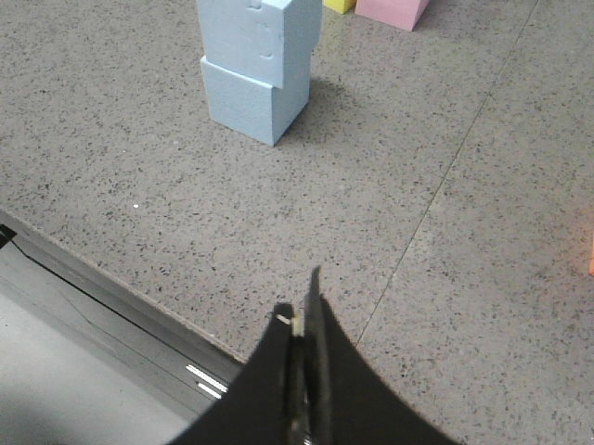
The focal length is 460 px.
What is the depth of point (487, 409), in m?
0.257
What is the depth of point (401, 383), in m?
0.263
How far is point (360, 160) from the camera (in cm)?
35.4
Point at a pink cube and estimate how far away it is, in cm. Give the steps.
Position in the image: (399, 19)
Endpoints: (361, 15), (419, 15)
Size in the image = 419 − 361 = 58 px
True size ≈ 5.7 cm
Depth = focal length × true size ÷ size in the image = 460 × 5.7 ÷ 58 = 45.2 cm
